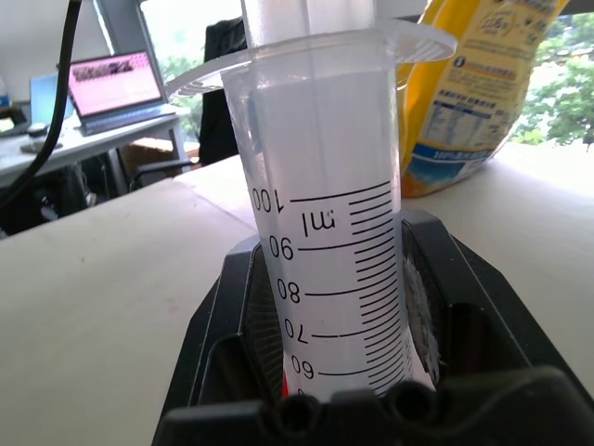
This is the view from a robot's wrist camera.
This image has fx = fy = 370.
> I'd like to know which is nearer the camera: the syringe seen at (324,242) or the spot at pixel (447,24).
syringe seen at (324,242)
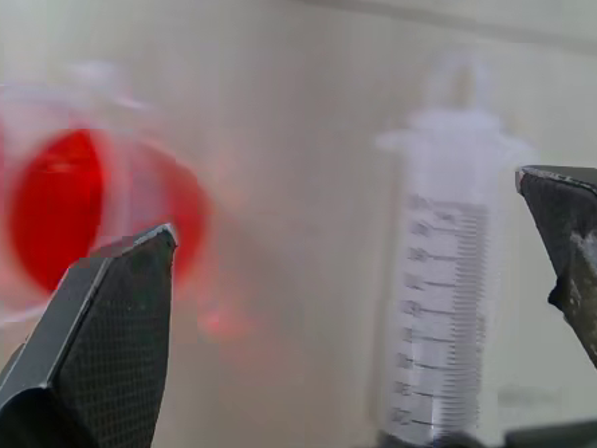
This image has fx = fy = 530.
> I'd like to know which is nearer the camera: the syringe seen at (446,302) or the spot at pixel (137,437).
spot at pixel (137,437)
